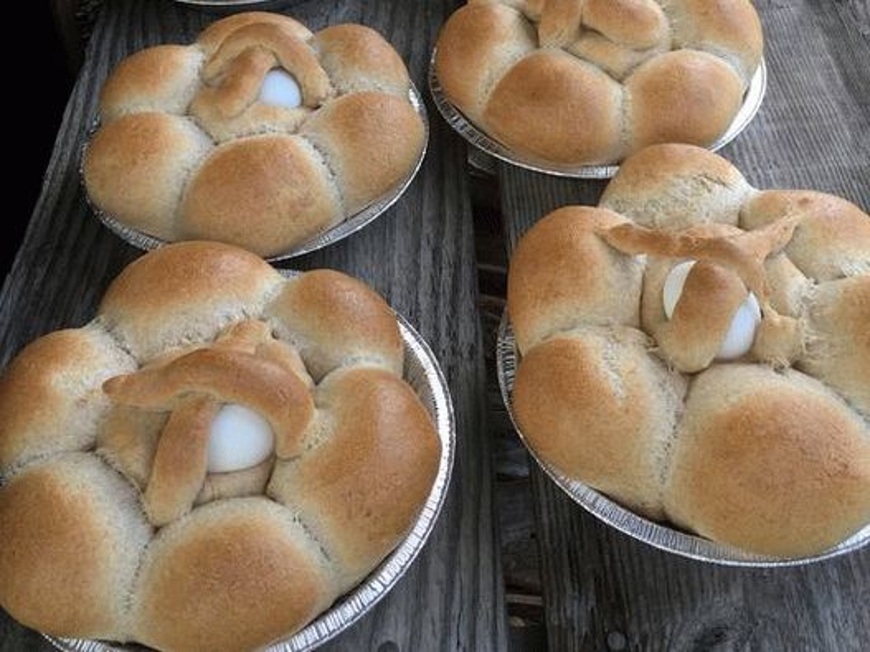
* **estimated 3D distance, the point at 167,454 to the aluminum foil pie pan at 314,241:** 0.222 m
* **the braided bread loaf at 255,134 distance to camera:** 0.894 m
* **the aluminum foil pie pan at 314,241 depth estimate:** 0.893 m
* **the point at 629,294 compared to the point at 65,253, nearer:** The point at 629,294
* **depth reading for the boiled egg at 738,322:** 0.755 m
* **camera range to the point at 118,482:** 0.729 m
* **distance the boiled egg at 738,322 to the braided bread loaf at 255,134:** 0.331 m
